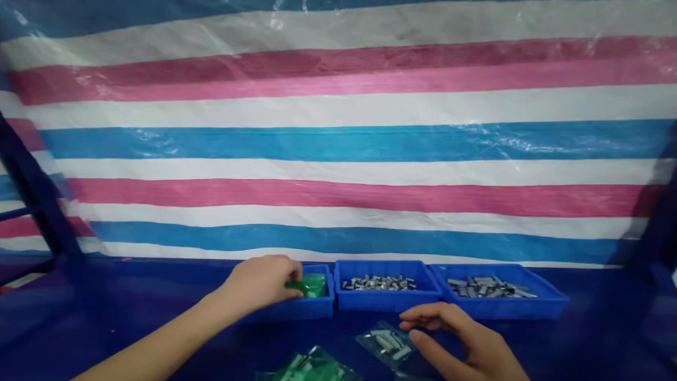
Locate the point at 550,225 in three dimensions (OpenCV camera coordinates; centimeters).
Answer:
(37.6, 8.4, 49.4)

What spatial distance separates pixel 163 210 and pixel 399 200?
0.482 metres

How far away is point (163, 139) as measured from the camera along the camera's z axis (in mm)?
462

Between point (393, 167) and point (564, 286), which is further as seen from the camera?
point (564, 286)

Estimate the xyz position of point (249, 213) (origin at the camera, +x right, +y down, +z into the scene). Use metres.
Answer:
(-0.181, 0.062, 0.518)

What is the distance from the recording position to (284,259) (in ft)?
1.060

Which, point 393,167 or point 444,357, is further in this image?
point 393,167

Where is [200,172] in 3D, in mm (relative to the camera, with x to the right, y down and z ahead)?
(-268, -45, 487)

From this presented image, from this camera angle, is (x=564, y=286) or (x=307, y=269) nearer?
(x=307, y=269)

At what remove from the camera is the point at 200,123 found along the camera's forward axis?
0.433 metres

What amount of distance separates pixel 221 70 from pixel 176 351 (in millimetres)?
462

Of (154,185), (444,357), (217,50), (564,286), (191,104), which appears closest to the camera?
(444,357)

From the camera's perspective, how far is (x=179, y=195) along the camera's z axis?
507 mm

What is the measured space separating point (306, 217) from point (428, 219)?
0.765ft

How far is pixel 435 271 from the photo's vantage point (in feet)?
1.362

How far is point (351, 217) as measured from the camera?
1.687 ft

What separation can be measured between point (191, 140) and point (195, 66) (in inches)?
6.15

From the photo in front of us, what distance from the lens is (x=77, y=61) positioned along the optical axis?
16.09 inches

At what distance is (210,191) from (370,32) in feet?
1.421

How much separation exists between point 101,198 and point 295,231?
17.36 inches

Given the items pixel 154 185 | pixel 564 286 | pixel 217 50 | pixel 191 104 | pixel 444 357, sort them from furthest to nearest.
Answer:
pixel 564 286
pixel 154 185
pixel 191 104
pixel 217 50
pixel 444 357

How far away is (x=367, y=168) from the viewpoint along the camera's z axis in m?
0.454

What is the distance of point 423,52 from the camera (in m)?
0.364
